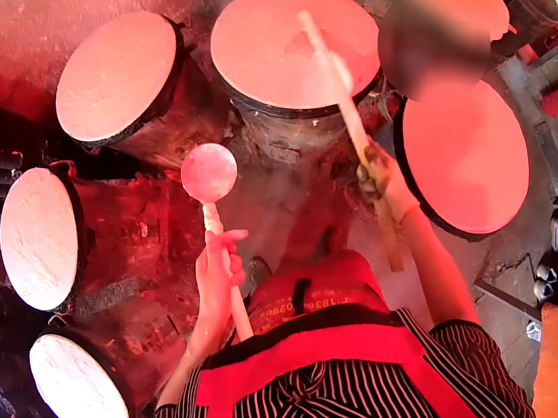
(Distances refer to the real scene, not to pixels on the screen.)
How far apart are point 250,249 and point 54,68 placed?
1331 millimetres

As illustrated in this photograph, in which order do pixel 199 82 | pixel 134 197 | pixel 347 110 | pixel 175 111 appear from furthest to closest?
pixel 134 197 → pixel 199 82 → pixel 175 111 → pixel 347 110

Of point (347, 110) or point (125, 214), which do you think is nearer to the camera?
point (347, 110)

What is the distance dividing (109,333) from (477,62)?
1461mm

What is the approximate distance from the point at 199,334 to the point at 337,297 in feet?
0.741

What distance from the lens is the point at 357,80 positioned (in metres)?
0.536

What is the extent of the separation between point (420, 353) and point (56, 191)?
776 millimetres

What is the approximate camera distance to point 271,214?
4.633ft

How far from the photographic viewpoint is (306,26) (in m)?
0.538

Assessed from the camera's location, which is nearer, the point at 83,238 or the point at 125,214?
the point at 83,238

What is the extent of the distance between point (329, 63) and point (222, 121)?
0.567m

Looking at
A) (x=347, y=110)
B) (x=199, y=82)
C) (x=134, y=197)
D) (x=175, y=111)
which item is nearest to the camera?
(x=347, y=110)

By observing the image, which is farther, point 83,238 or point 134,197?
point 134,197

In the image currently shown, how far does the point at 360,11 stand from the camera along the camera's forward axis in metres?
0.537

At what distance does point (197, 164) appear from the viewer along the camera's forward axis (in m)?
0.466

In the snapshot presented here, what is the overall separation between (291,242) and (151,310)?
729 millimetres

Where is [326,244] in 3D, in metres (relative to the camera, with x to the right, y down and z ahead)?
(0.221, 0.162, 1.309)

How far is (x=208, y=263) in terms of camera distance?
0.380m

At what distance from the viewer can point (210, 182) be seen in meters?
0.484

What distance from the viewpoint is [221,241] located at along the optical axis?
40.7 cm

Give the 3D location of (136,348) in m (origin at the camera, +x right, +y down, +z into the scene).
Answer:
(-0.427, 0.423, 0.724)

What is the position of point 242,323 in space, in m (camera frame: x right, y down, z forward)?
(-0.048, 0.156, 0.371)

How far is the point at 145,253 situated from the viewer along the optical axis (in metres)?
0.919
